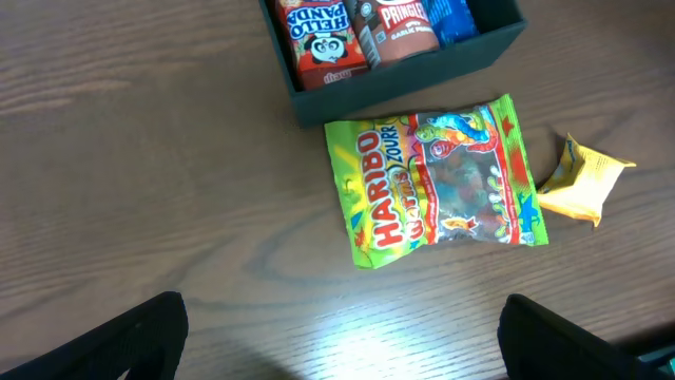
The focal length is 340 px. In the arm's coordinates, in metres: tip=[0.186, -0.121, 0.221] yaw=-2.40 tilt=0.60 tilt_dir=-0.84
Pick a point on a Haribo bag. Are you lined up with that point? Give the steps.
Haribo bag: at (438, 185)
Going straight down, the gripper lands at: (338, 260)
Error right in the picture: about 0.086 m
Error up in the picture: about 0.067 m
Picture right, in the arm's axes = (cos(yaw), sin(yaw)) = (cos(-2.40), sin(-2.40)) = (-0.737, -0.675)
Picture up, in the arm's axes = (-sin(yaw), cos(yaw)) = (0.675, -0.737)
Move = error right * picture right + error up * picture up = 0.086 * (-0.737, -0.675) + 0.067 * (0.675, -0.737) = (-0.018, -0.107) m
New position = tip + move = (0.186, -0.121) + (-0.018, -0.107) = (0.168, -0.228) m
Distance to move = sqrt((-0.018)^2 + (-0.107)^2) = 0.109 m
Lined up (within 0.02 m)? 0.109 >= 0.02, so no
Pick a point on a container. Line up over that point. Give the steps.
Container: at (401, 87)
Going straight down, the gripper lands at: (338, 260)
Error right in the picture: about 0.057 m
Error up in the picture: about 0.160 m
Picture right, in the arm's axes = (cos(yaw), sin(yaw)) = (cos(-2.40), sin(-2.40)) = (-0.737, -0.675)
Picture up, in the arm's axes = (-sin(yaw), cos(yaw)) = (0.675, -0.737)
Move = error right * picture right + error up * picture up = 0.057 * (-0.737, -0.675) + 0.160 * (0.675, -0.737) = (0.066, -0.156) m
New position = tip + move = (0.186, -0.121) + (0.066, -0.156) = (0.252, -0.277) m
Distance to move = sqrt(0.066^2 + (-0.156)^2) = 0.169 m
Lined up before moving (within 0.02 m)? 0.169 >= 0.02, so no
